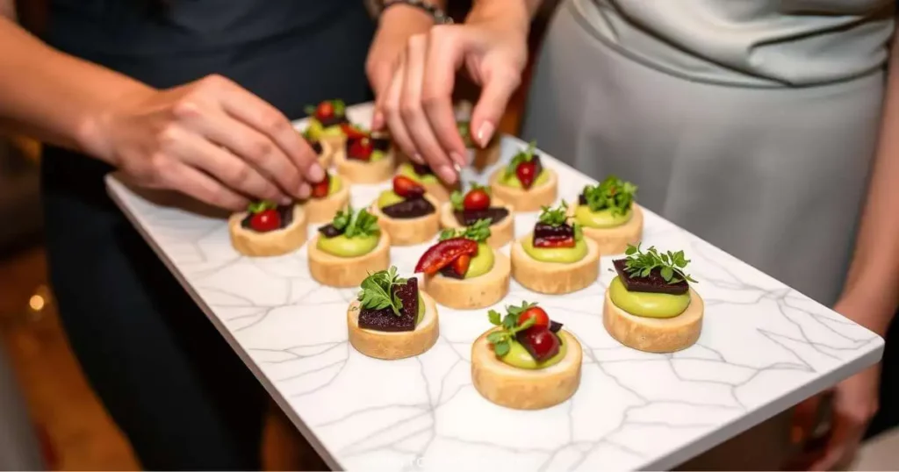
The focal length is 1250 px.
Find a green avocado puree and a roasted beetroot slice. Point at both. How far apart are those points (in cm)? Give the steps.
Green avocado puree: pixel (647, 301), depth ≈ 63.9 cm
Roasted beetroot slice: pixel (648, 282), depth ≈ 64.3 cm
Gap in the image plane ≈ 1.0 cm
Depth gap = 64.3 − 63.9 = 0.4 cm
Distance = √(gap in the image plane² + depth gap²) = √(1.0² + 0.4²) = 1.1 cm
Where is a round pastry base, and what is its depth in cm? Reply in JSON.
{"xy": [525, 379], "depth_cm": 59.6}
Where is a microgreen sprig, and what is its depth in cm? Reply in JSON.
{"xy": [658, 261], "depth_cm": 64.9}
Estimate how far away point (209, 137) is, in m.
0.726
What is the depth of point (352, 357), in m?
0.641
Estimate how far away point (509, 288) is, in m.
0.705
